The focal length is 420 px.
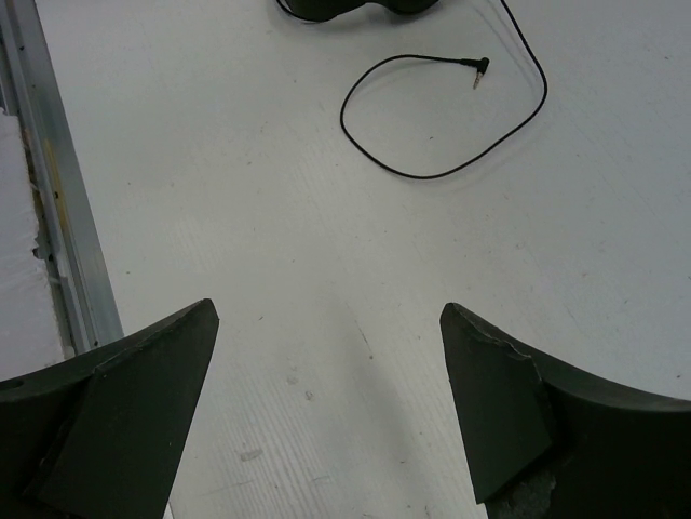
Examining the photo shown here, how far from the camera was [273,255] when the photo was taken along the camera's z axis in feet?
1.037

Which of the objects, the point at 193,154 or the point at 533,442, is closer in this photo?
the point at 533,442

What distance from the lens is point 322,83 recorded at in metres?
0.369

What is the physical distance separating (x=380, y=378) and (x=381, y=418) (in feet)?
0.082

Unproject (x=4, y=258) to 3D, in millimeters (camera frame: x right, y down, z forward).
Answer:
(-272, -6, 334)

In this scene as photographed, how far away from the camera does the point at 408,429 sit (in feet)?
0.873

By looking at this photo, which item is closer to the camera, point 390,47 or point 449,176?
point 449,176

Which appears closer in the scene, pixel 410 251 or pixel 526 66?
pixel 410 251

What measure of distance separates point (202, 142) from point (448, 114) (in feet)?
0.682

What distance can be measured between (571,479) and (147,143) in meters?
0.387

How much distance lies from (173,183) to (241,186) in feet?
0.192

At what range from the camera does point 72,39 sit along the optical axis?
41.6 centimetres

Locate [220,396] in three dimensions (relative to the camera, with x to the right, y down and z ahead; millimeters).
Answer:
(-84, 87, 283)

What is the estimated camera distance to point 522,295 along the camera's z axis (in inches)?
11.41

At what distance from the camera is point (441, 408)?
0.883ft

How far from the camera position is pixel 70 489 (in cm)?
7.2

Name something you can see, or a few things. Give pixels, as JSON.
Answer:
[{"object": "headphones", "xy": [321, 9]}]

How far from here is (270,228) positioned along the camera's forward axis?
1.063 feet
